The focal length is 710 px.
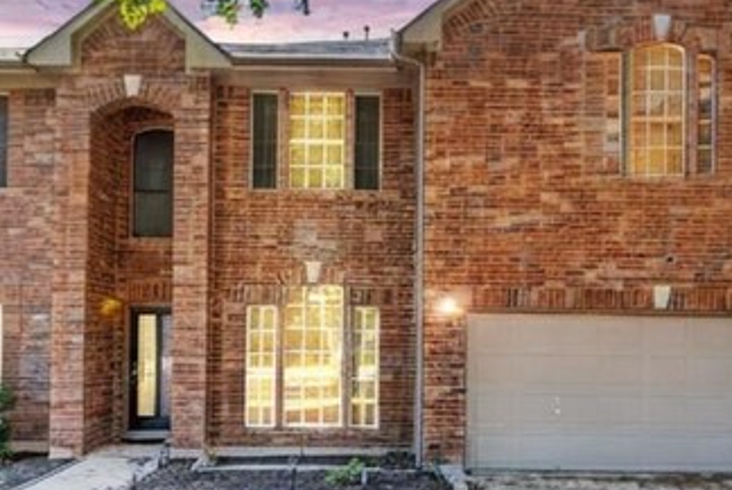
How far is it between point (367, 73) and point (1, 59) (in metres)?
6.06

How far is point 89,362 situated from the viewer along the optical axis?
11301mm

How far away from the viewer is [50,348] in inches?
461

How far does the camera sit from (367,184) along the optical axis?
12092mm

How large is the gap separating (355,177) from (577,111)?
3634 millimetres

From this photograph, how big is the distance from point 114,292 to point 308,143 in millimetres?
4247

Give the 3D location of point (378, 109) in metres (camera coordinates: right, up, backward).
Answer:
(0.20, 2.22, -12.20)

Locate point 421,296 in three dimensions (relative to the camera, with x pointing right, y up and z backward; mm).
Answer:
(802, -780, -10387)

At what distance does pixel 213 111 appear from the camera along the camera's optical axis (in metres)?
12.0

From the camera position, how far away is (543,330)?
10.5m

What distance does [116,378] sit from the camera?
12.3 meters

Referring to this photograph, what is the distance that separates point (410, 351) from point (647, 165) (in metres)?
4.62

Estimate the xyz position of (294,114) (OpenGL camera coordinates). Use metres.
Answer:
(-1.20, 2.15, -12.21)

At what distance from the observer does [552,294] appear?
406 inches

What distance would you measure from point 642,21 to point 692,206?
9.17ft

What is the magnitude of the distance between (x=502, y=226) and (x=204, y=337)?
16.2 ft

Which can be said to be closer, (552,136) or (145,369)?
(552,136)

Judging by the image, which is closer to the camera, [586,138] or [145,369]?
[586,138]

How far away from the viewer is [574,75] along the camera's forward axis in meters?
10.7

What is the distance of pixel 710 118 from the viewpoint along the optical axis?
35.3ft
